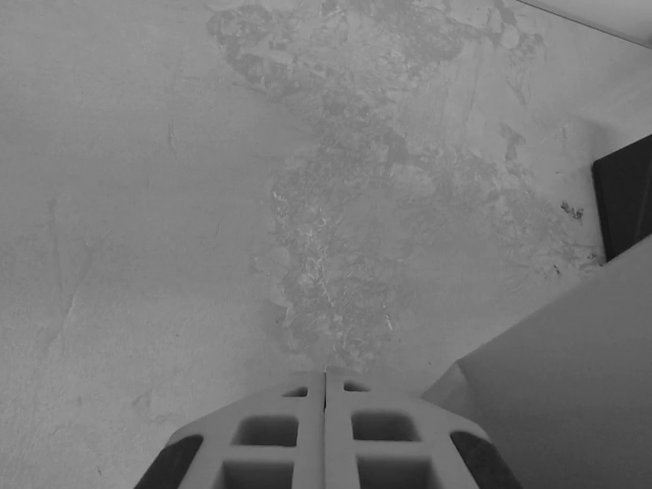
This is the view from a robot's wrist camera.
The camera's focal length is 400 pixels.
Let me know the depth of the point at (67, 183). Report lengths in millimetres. 216 mm.
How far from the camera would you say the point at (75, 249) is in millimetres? 207 mm.
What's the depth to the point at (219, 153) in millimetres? 257 mm.
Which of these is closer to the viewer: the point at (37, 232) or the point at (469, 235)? The point at (37, 232).
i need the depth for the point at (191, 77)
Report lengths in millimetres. 266 mm.
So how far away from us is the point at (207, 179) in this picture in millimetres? 248 mm.
